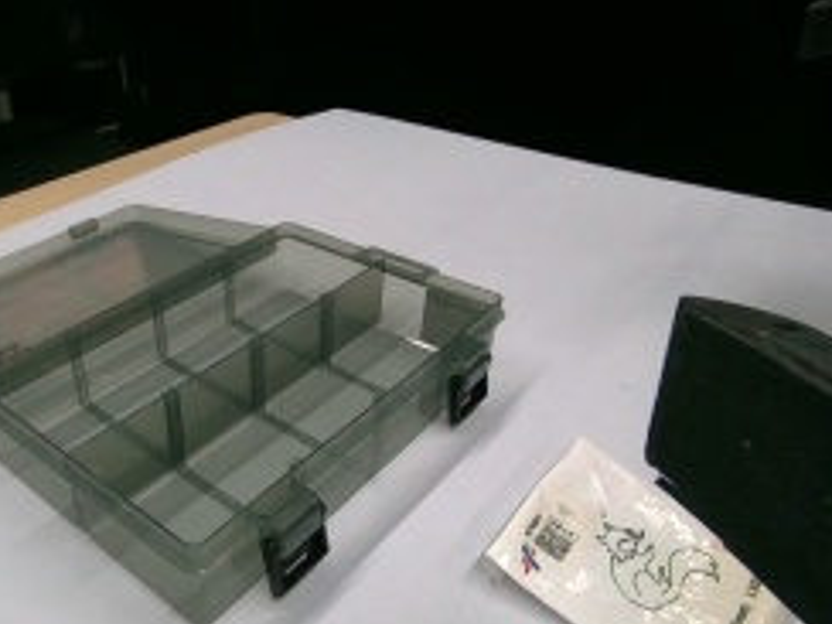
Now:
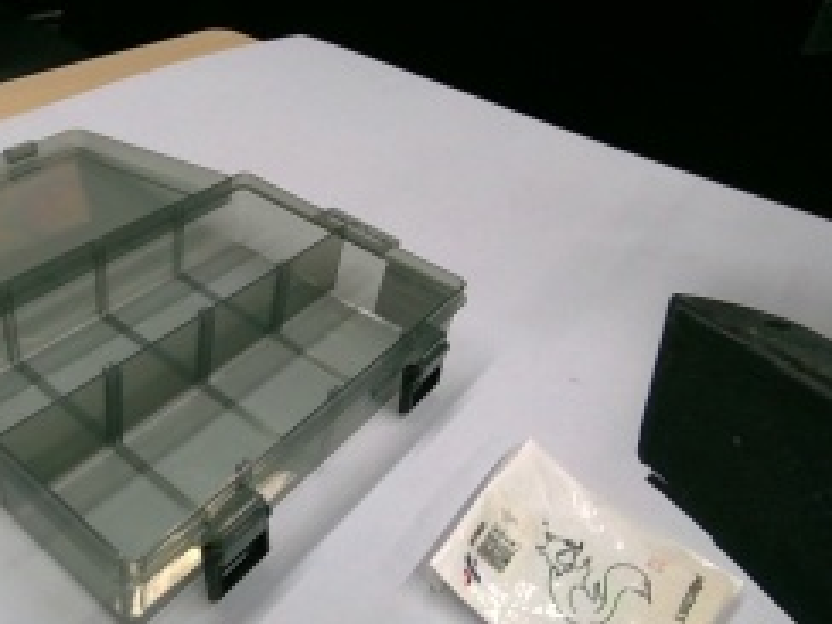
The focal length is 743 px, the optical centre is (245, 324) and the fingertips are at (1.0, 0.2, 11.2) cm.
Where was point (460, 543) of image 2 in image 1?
[516, 536]
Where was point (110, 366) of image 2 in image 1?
[168, 390]
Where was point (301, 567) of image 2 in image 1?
[361, 567]
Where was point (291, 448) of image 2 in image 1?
[338, 449]
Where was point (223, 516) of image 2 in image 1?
[278, 510]
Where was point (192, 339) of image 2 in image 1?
[246, 371]
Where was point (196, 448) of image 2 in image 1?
[254, 466]
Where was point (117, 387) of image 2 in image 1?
[177, 412]
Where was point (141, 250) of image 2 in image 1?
[196, 298]
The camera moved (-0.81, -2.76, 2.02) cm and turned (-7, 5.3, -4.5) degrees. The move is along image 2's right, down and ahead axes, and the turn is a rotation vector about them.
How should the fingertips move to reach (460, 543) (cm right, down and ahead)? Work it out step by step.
Match in image 1: (516, 536)
Lens distortion: small
Corrected for the turn = (516, 536) rotated by (7, -5.3, 4.5) degrees = (421, 453)
Parallax in y = 453 − 543 = -90 px
Pixels from centre = 453 − 324 = 129 px
Depth = (focal length × move down − pixels from centre × move ahead) ÷ parallax = (743 × (-2.76) − 129 × 2.02) ÷ (-90) = (-2050.68 − 260.58) ÷ (-90) = -2311.26 ÷ (-90) = 25.7 cm
Right of the camera = (x − centre x) × depth ÷ focal length = (460 − 245) × 25.7 ÷ 743 = 7.4 cm
Down from the camera = (y − centre y) × depth ÷ focal length = (543 − 324) × 25.7 ÷ 743 = 7.6 cm
Offset = (right, down, depth) − fingertips = (7.4, 7.6, 25.7) − (1.0, 0.2, 11.2) = (6.4, 7.4, 14.5) cm
Would closing now pinch that exact spot? no
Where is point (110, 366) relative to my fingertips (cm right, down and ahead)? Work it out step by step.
Match in image 1: (168, 390)
Lens distortion: small
Corrected for the turn = (168, 390) rotated by (7, -5.3, 4.5) degrees = (97, 290)
Parallax in y = 290 − 366 = -76 px
Pixels from centre = 290 − 324 = -34 px
Depth = (focal length × move down − pixels from centre × move ahead) ÷ parallax = (743 × (-2.76) − (-34) × 2.02) ÷ (-76) = (-2050.68 − (-68.68)) ÷ (-76) = -1982 ÷ (-76) = 26.1 cm
Right of the camera = (x − centre x) × depth ÷ focal length = (110 − 245) × 26.1 ÷ 743 = -4.7 cm
Down from the camera = (y − centre y) × depth ÷ focal length = (366 − 324) × 26.1 ÷ 743 = 1.5 cm
Offset = (right, down, depth) − fingertips = (-4.7, 1.5, 26.1) − (1.0, 0.2, 11.2) = (-5.7, 1.3, 14.9) cm
Would closing now pinch that exact spot? no
